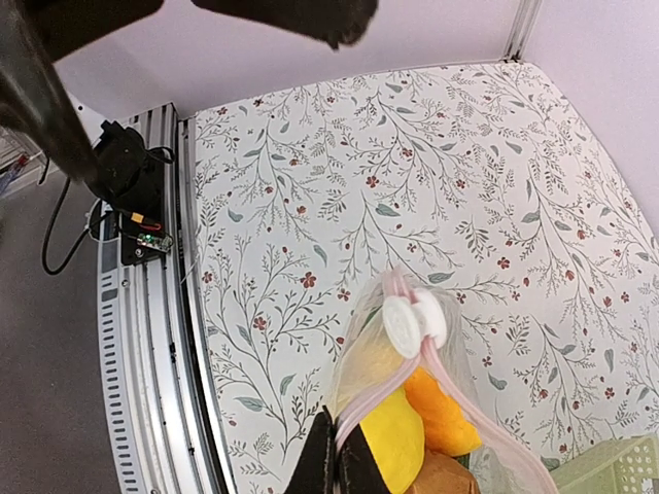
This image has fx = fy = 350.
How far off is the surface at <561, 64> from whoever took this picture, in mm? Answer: 530 mm or so.
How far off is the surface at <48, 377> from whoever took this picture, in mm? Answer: 362 mm or so.
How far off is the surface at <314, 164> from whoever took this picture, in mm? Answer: 489 mm or so.
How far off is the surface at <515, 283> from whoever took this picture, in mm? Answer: 400 mm or so.
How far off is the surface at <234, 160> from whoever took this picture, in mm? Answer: 501 mm or so.
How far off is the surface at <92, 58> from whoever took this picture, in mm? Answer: 437 mm or so.
